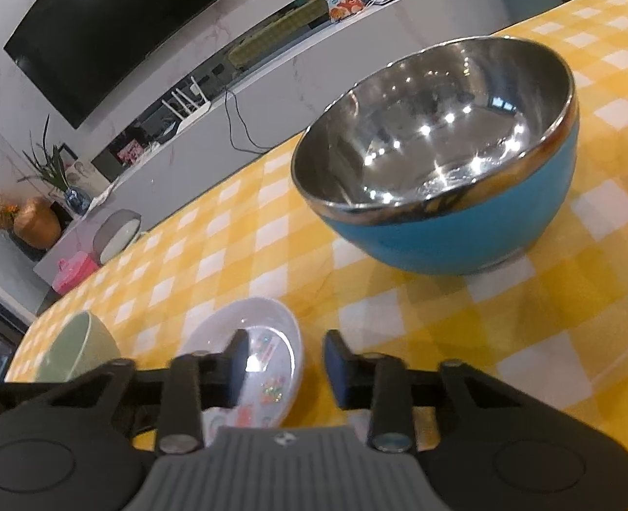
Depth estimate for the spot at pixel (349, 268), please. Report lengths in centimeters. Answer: about 19.2 centimeters
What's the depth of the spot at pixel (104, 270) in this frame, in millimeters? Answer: about 446 millimeters
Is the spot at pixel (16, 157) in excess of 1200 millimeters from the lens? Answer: yes
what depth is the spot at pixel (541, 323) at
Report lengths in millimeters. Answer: about 114 millimeters
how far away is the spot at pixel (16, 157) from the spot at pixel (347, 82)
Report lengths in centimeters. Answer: about 192.6 centimeters
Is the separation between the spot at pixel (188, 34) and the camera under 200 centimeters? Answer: yes
